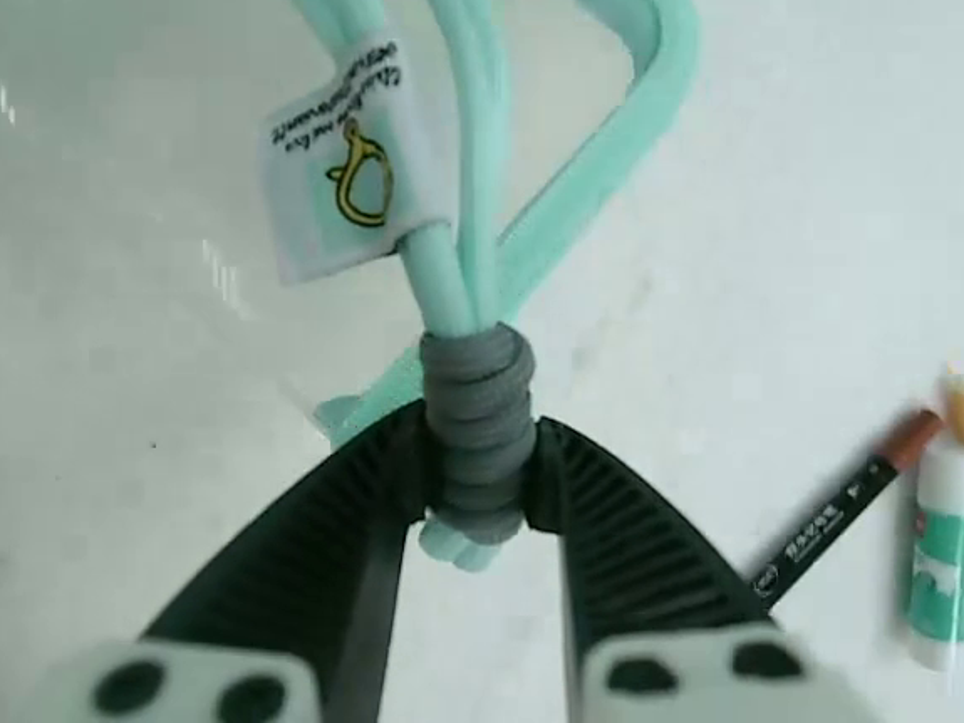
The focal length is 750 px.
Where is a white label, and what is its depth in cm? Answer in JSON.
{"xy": [344, 153], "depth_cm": 12.3}
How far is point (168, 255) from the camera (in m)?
0.239
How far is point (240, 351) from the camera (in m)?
0.246
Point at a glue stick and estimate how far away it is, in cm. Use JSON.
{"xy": [951, 470], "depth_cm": 29.6}
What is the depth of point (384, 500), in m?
0.109
